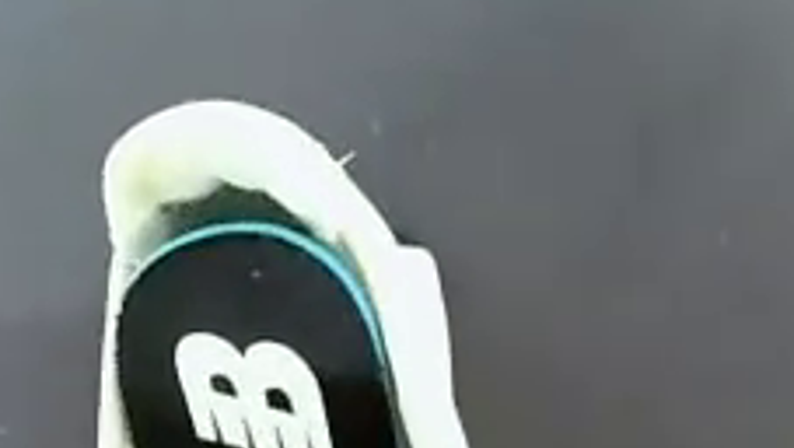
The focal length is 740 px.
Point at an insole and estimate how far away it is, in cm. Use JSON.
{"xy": [253, 383], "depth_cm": 15.5}
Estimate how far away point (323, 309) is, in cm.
14.8
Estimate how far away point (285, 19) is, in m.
0.289
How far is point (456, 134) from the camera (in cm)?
26.4
